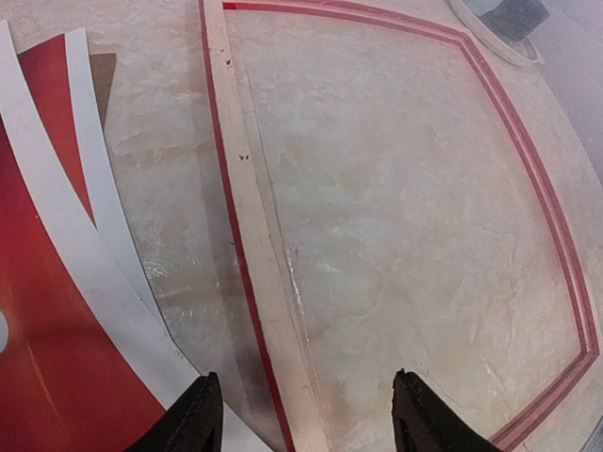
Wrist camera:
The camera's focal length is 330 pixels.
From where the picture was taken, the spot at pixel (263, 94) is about 22.1 centimetres away.
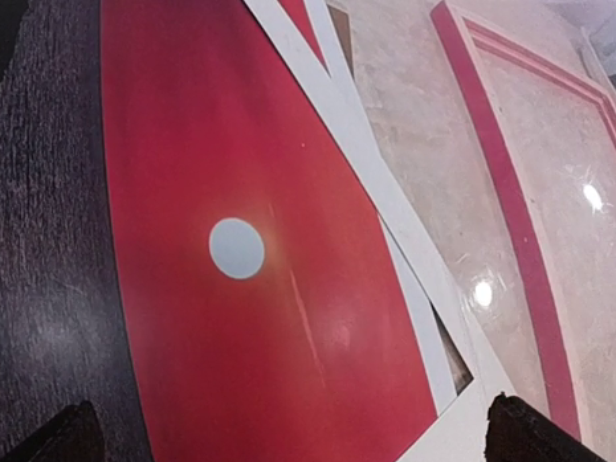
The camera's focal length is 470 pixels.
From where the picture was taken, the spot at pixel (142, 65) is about 20.2 centimetres away.
